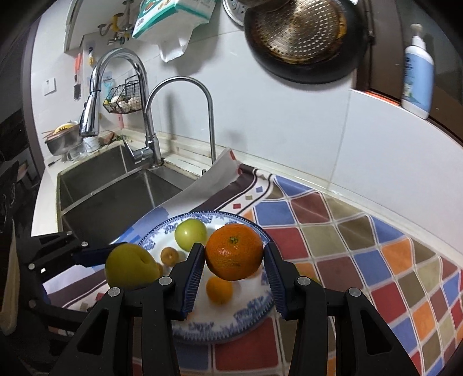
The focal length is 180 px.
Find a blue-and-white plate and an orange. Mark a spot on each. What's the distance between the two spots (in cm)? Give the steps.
Blue-and-white plate: pixel (211, 323), depth ≈ 16.9 cm
Orange: pixel (233, 247), depth ≈ 11.0 cm
Offset across the image ≈ 11.5 cm
Depth offset = 16.9 - 11.0 = 5.9 cm
Total distance = √(offset across the image² + depth offset²) = √(11.5² + 5.9²) = 12.9 cm
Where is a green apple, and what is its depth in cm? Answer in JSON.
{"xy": [192, 231], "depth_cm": 23.7}
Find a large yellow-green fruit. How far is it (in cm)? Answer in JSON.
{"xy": [130, 267], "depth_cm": 11.4}
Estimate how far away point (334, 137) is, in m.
0.270
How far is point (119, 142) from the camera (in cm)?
77.1
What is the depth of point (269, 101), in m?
0.315
